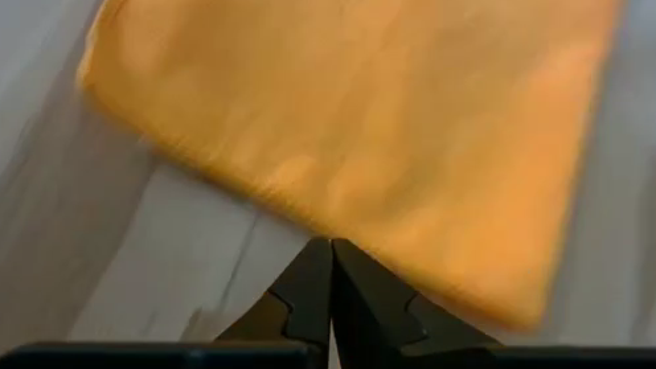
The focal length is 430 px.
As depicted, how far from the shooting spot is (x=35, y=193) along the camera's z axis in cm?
13.2

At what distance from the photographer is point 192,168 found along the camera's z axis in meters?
0.152

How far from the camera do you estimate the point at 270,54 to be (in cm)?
17.2

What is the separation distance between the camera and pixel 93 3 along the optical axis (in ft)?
0.491

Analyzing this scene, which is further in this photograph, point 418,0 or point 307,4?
point 418,0

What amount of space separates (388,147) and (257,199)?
0.198ft

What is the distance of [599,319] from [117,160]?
0.224 m

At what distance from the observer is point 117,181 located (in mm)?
142

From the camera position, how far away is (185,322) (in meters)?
0.142

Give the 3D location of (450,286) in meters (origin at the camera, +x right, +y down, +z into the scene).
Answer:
(0.050, 0.042, 0.181)

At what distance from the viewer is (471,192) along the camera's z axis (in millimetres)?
195

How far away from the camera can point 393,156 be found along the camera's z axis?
0.183 metres

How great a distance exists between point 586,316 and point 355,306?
0.584 feet

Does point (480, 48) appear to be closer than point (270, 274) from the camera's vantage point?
No

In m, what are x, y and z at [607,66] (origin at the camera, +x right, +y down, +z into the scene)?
(0.154, -0.065, 0.246)

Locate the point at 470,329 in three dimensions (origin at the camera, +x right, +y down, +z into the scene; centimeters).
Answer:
(2.1, 2.1, 6.4)

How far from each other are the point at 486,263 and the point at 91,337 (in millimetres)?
155

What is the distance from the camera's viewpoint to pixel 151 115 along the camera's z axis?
150 millimetres

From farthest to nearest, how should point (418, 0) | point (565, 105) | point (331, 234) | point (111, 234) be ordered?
1. point (565, 105)
2. point (418, 0)
3. point (331, 234)
4. point (111, 234)

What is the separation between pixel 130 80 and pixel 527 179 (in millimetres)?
178

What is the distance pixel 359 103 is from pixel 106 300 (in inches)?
4.78

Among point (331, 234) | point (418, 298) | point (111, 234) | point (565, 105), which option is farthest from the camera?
point (565, 105)
